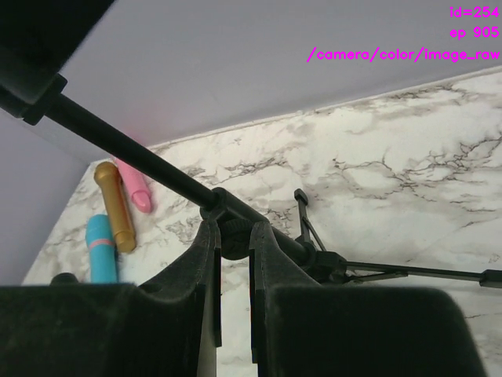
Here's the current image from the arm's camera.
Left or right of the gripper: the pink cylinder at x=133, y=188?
left
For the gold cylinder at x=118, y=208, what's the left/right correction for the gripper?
21.3 centimeters left
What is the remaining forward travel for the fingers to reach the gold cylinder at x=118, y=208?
22.2 centimeters
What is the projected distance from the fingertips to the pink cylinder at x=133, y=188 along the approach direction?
24.4 centimeters
